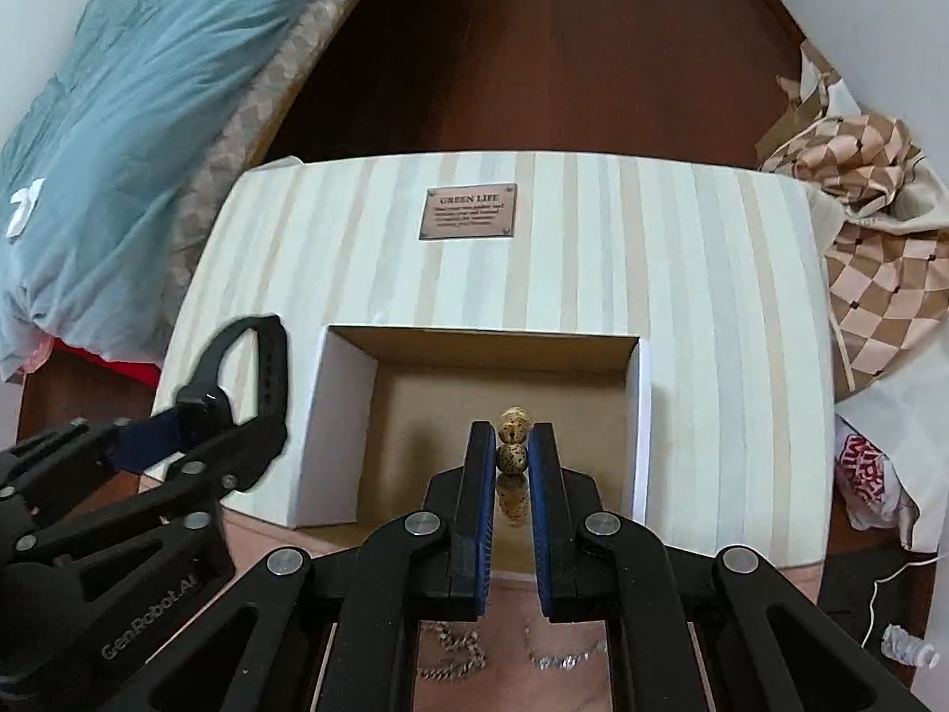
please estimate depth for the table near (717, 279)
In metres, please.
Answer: 0.288 m
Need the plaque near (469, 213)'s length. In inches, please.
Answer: 2.9 in
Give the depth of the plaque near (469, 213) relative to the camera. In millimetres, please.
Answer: 340 mm
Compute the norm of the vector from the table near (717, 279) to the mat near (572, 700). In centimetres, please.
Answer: 29.9 cm
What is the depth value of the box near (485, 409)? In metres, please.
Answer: 0.282 m
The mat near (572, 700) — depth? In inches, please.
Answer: 8.0 in
